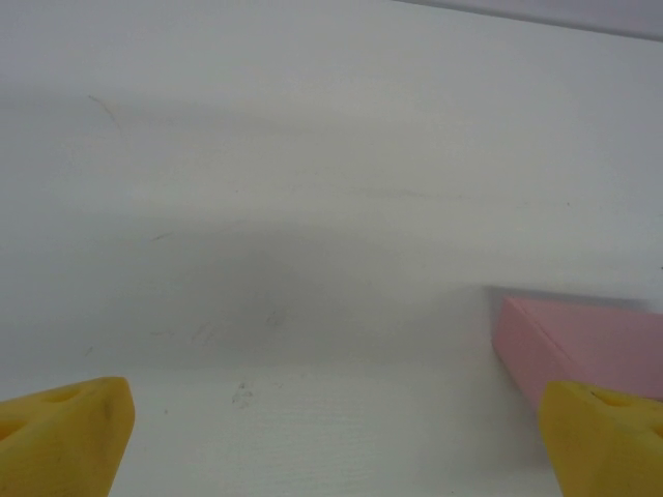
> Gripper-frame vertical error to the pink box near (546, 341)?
Shift 7.6 cm down.
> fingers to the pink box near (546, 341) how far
18.2 cm away.
